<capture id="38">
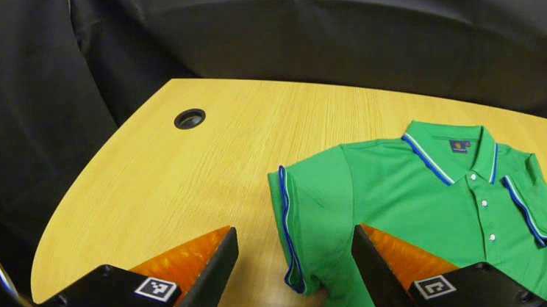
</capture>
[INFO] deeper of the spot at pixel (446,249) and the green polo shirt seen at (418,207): green polo shirt seen at (418,207)
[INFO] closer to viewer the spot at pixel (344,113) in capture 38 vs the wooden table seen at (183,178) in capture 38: wooden table seen at (183,178) in capture 38
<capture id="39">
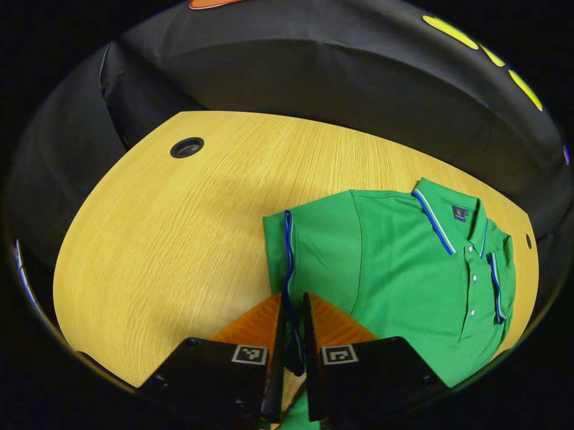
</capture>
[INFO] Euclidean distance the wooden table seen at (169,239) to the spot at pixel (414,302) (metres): 0.245
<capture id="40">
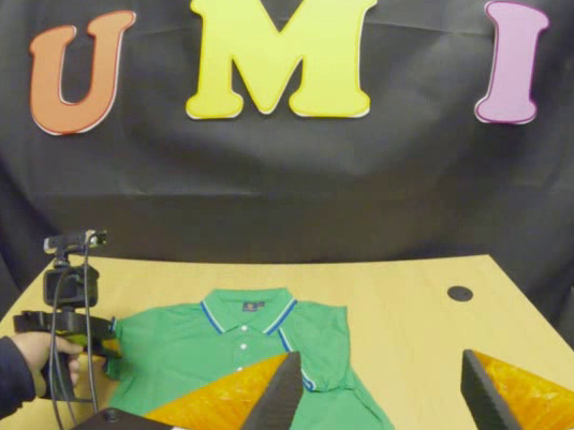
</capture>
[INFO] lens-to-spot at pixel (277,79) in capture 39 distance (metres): 0.228
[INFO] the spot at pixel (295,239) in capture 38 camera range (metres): 0.204
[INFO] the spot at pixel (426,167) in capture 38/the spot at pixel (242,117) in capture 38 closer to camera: spot at pixel (426,167) in capture 38
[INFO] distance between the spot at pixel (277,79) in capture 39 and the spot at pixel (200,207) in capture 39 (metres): 0.247
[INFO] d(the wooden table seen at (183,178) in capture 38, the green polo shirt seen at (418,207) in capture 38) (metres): 0.270
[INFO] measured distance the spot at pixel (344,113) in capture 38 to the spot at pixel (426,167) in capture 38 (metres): 0.157
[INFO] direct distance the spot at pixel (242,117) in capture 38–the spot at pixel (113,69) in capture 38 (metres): 0.380
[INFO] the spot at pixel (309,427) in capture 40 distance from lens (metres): 0.346
